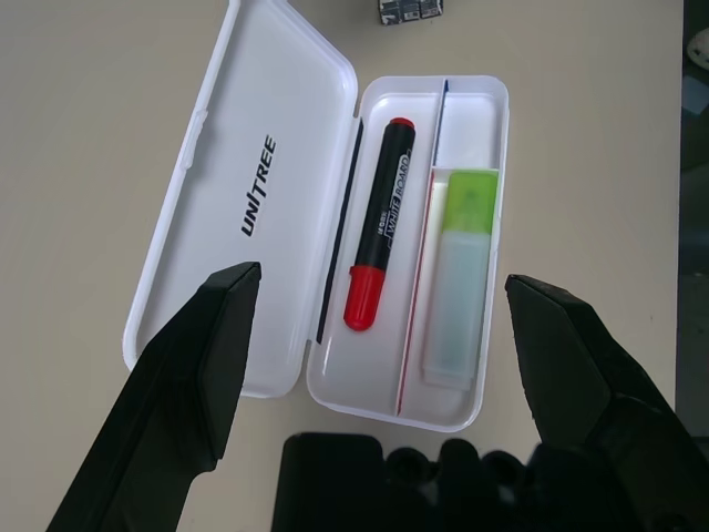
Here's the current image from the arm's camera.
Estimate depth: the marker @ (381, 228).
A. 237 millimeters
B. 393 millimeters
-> A
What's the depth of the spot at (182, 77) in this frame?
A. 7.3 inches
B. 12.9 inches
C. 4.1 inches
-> B
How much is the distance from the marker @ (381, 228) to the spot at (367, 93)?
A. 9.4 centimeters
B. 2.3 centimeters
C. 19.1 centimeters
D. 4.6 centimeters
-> A
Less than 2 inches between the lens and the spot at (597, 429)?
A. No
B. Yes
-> A
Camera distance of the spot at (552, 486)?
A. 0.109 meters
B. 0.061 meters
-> B
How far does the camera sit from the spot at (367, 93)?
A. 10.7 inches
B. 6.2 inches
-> A
